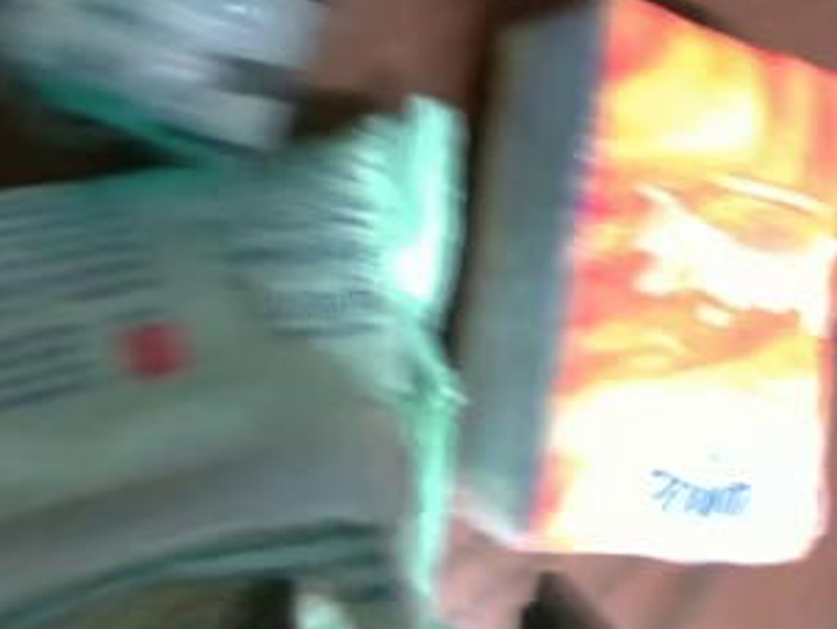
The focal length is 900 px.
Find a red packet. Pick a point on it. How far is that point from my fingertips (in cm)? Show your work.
Where the fingertips would meet: pixel (394, 622), depth: about 9.5 cm
Red packet: pixel (677, 162), depth: about 11.6 cm
Ahead = object depth - fingertip depth = 11.6 - 9.5 = 2.1 cm
Right of the fingertips: about 3.6 cm
Down from the fingertips: about -5.2 cm
Straight-line distance = sqrt(ahead^2 + right^2 + down^2) = sqrt(2.1^2 + 3.6^2 + (-5.2)^2) = 6.7 cm
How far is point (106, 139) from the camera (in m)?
0.115
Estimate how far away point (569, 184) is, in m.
0.113
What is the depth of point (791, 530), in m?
0.130
